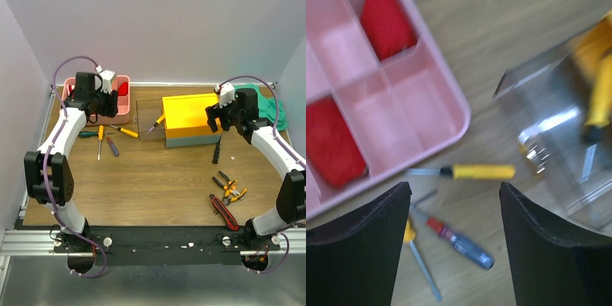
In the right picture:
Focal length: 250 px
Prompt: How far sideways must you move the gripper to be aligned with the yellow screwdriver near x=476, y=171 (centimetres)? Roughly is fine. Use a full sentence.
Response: The off-center distance of the yellow screwdriver near x=476, y=171 from the gripper centerline is 2 centimeters to the right.

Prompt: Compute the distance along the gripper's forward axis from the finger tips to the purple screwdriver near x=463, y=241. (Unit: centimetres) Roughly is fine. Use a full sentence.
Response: Measured along the approach axis, the fingertips are short of the purple screwdriver near x=463, y=241 by 4 centimeters.

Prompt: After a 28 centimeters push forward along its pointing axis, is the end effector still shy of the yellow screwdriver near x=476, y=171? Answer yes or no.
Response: No

